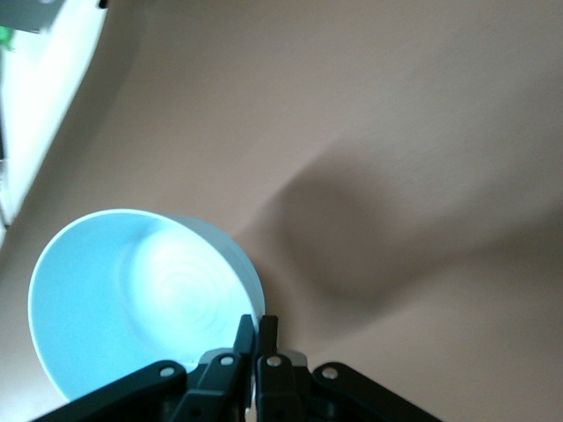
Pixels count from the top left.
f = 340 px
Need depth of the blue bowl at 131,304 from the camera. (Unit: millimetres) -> 198
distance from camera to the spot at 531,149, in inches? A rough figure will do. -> 7
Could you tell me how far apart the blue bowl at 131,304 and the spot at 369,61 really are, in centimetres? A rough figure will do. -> 21
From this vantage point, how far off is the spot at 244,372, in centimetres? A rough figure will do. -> 12
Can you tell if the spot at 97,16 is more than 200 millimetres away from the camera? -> yes
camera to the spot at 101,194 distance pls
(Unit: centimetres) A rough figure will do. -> 38
